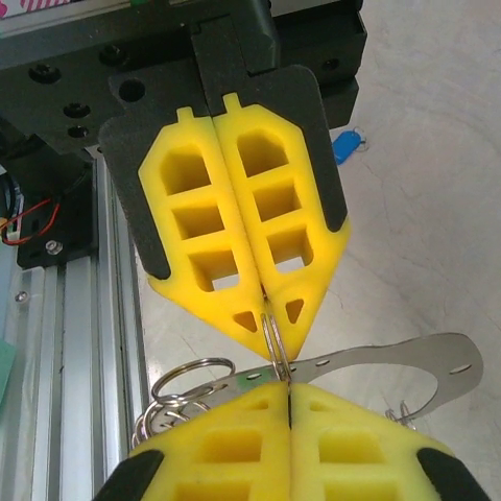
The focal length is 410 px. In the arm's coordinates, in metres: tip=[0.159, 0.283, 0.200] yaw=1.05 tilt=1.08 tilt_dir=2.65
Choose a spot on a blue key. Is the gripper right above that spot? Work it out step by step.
Blue key: pixel (349, 144)
Spot straight below the gripper: (308, 493)
Error right in the image: about 0.051 m
Error up in the image: about 0.297 m
Image right, in the arm's axes = (cos(yaw), sin(yaw)) = (cos(1.05), sin(1.05)) = (0.498, 0.867)
Image up, in the arm's axes = (-sin(yaw), cos(yaw)) = (-0.867, 0.498)
Move = error right * image right + error up * image up = 0.051 * (0.498, 0.867) + 0.297 * (-0.867, 0.498) = (-0.232, 0.192) m
Target = tip + move = (0.159, 0.283) + (-0.232, 0.192) = (-0.073, 0.475) m
Distance to move = sqrt((-0.232)^2 + 0.192^2) = 0.301 m
Lined up (within 0.02 m)? 0.301 >= 0.02, so no
